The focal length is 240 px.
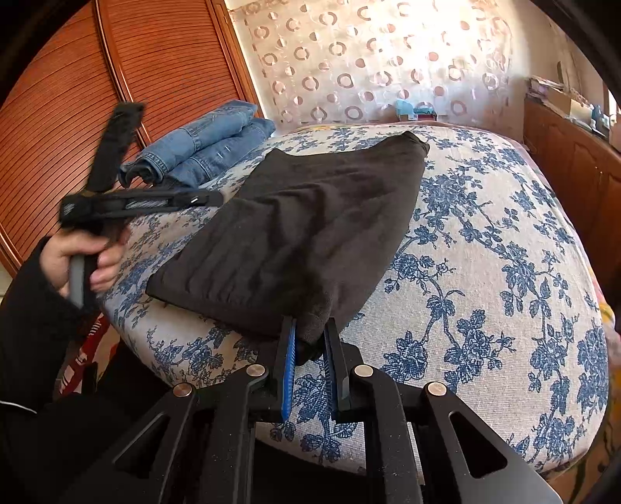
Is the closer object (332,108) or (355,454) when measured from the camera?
(355,454)

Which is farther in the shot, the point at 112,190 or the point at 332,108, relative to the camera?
the point at 332,108

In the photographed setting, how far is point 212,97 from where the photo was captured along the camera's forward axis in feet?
3.099

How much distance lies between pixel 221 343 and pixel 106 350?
695 millimetres

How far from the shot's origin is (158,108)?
0.708 metres

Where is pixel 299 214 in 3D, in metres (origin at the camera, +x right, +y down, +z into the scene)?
(-0.008, -0.048, 0.224)

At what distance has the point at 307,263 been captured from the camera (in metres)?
0.170

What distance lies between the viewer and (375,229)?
0.580 ft

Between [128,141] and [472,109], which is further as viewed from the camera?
[472,109]

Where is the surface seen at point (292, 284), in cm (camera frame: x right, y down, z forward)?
(-1.1, 1.2, 16.8)

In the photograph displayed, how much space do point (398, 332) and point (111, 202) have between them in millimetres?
248

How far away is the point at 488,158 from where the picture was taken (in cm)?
23.5

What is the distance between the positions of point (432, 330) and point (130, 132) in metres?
0.289

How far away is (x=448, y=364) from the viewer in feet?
0.345

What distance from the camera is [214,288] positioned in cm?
18.5

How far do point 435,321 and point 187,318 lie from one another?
18.1 centimetres

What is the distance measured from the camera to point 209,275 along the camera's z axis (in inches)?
7.72

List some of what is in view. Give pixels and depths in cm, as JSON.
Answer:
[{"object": "bed", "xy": [484, 271], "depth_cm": 13.5}, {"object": "pants", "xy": [310, 216], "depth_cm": 21.8}]
